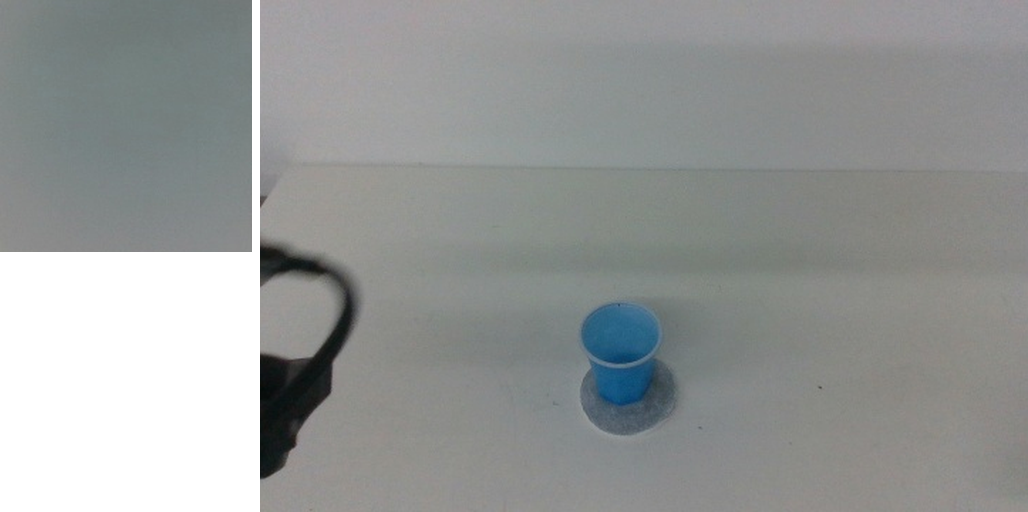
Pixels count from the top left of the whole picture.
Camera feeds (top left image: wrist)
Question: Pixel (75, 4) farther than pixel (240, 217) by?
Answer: 58mm

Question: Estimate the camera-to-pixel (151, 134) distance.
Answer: 348mm

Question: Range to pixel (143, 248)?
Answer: 325mm

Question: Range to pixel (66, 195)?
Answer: 338mm

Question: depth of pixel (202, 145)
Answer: 343mm

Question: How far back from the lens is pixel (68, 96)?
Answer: 361mm

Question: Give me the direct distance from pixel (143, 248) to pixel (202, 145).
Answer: 65mm

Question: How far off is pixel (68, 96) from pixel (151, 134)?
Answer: 55mm

